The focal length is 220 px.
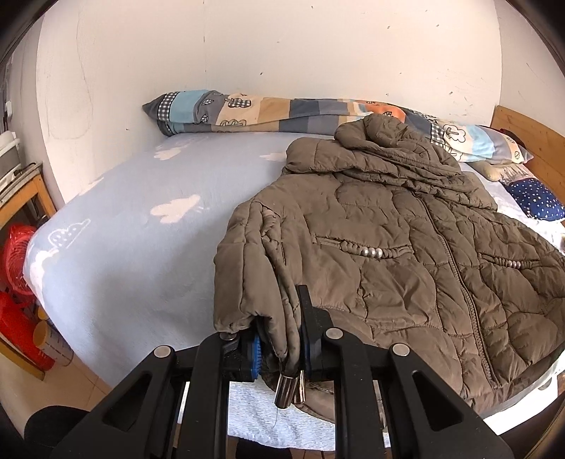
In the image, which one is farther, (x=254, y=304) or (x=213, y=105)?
(x=213, y=105)

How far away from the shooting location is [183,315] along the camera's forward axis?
8.18 inches

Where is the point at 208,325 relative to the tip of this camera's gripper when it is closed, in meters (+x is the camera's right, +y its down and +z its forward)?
(-0.073, 0.057, 0.070)

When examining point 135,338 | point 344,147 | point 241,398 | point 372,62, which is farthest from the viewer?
point 372,62

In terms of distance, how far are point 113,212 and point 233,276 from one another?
1.387 ft

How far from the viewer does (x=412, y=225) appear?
0.868 feet

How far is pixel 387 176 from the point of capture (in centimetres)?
36.4

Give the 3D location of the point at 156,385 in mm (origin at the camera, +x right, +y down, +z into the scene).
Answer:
(-38, 46, 47)

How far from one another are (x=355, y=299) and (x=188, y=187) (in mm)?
394

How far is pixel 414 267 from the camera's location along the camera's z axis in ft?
0.69

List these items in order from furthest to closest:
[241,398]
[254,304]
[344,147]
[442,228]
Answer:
[344,147], [442,228], [241,398], [254,304]

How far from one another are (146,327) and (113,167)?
2.202 feet

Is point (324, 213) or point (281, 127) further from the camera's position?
point (281, 127)

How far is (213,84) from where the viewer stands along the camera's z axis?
3.533 ft

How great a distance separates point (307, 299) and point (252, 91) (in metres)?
1.34

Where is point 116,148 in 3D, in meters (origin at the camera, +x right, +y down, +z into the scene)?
(-0.615, -0.327, 0.595)

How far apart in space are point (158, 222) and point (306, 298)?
32.1 cm

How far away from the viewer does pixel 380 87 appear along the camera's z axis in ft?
3.07

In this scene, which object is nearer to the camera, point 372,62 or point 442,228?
point 442,228

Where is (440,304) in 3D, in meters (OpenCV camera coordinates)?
(0.164, 0.070, 0.171)

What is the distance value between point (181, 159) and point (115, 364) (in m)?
0.58

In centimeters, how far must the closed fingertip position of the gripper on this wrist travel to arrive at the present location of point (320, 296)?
7.0

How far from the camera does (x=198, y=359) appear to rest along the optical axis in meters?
0.06

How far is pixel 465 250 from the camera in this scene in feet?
0.72

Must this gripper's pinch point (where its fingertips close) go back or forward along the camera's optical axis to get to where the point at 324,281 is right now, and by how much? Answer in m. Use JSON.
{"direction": "forward", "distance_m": 0.067}

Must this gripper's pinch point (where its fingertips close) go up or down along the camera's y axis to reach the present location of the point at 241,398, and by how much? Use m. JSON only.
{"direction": "down", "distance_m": 0.114}

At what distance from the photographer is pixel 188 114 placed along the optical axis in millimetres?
734
